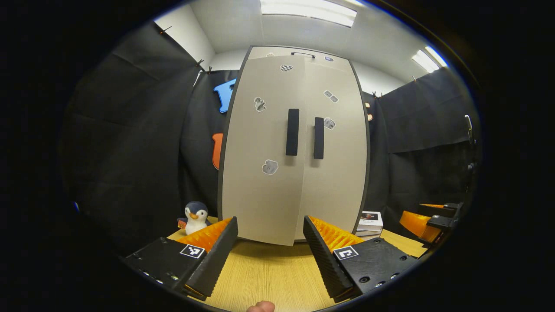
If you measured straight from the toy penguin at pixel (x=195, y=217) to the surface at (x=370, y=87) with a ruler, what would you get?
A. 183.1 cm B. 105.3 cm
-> A. 183.1 cm
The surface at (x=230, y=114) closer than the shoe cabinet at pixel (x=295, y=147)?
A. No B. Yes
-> A. No
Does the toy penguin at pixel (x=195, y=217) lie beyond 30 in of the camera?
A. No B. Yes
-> A. No
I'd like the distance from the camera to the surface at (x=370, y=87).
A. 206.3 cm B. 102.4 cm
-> B. 102.4 cm
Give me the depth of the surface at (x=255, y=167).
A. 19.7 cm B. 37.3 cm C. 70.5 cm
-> B. 37.3 cm
